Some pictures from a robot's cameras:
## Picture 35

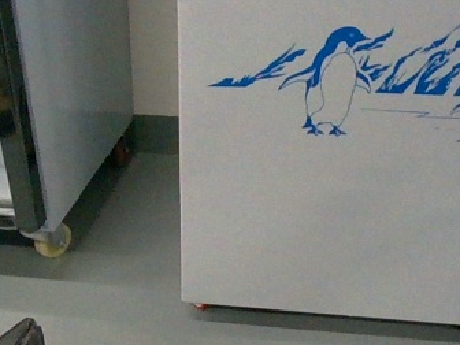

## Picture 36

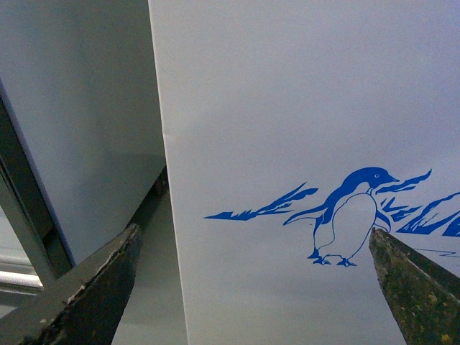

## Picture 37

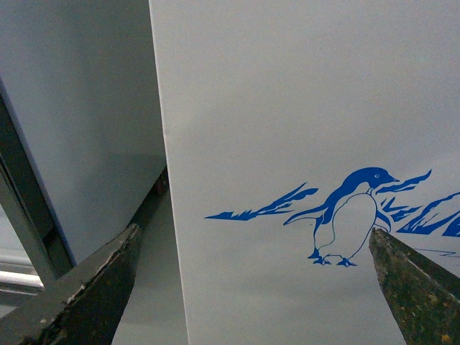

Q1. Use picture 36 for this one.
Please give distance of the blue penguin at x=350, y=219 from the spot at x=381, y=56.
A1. 15.5 cm

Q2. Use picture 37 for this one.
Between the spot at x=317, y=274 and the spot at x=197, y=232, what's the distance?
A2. About 14.6 cm, straight-line.

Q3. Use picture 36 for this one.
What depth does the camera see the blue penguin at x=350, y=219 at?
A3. The blue penguin at x=350, y=219 sits about 28.8 cm away.

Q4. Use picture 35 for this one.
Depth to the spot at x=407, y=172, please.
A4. The depth is 66.9 cm.

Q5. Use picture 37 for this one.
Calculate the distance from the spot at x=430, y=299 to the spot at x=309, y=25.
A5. Roughly 18.1 cm in a straight line.

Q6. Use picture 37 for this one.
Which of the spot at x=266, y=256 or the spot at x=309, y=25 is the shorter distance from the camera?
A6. The closer one is the spot at x=309, y=25.

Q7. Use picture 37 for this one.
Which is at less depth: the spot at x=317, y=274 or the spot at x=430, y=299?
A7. The spot at x=430, y=299 is closer to the camera.

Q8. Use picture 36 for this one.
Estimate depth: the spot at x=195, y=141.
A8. 25.5 cm.

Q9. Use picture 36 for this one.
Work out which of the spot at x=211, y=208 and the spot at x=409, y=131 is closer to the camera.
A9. The spot at x=409, y=131, it seems.

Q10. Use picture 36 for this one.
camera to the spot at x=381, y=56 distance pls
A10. 20.1 cm.

